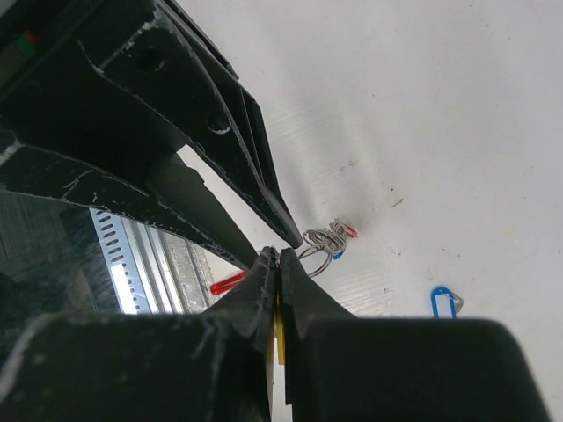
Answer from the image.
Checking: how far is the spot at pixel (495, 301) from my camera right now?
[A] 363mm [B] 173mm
[A] 363mm
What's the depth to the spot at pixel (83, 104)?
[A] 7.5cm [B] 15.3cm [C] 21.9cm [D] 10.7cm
[D] 10.7cm
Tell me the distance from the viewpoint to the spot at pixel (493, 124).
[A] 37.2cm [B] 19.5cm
[A] 37.2cm
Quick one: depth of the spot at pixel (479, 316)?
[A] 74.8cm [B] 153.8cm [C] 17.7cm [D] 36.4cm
[D] 36.4cm
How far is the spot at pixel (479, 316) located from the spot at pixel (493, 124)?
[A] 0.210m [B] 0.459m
[A] 0.210m
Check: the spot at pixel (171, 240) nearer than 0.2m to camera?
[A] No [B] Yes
[A] No
